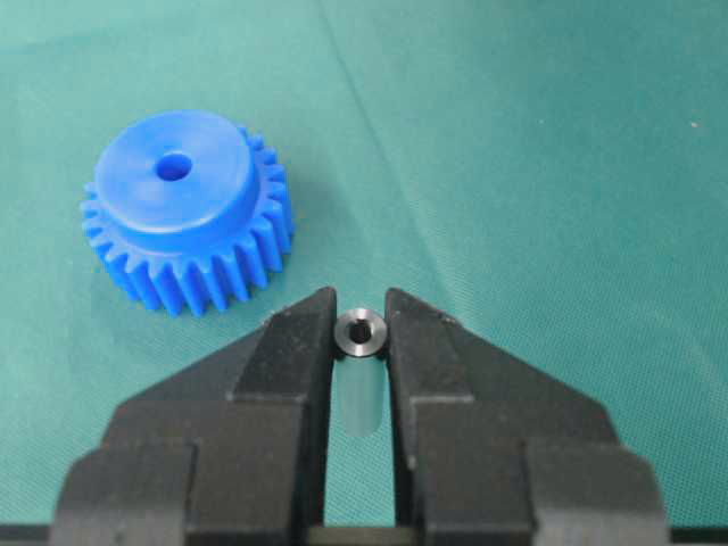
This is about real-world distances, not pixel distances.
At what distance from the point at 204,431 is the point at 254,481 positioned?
0.035 ft

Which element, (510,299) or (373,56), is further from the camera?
(373,56)

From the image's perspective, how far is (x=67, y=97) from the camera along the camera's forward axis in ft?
1.168

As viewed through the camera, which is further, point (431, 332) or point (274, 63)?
point (274, 63)

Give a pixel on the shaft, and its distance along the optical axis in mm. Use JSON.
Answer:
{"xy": [360, 332], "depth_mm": 146}

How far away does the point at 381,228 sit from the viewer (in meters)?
0.304

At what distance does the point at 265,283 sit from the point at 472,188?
0.097m

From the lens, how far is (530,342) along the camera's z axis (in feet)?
0.894

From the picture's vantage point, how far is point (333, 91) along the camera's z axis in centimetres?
34.9

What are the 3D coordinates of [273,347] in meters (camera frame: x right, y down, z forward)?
(-0.013, 0.010, 0.114)

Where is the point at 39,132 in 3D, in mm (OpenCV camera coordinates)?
(-149, -71, 345)

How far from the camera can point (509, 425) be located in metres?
0.090

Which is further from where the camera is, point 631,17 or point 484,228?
point 631,17

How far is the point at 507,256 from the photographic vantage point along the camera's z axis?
29.3 centimetres

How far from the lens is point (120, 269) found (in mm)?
271

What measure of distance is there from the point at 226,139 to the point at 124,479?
210 mm

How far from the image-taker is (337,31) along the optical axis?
373mm

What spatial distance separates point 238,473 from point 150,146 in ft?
0.709

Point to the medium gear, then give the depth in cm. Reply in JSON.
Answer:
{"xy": [183, 211], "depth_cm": 25.8}
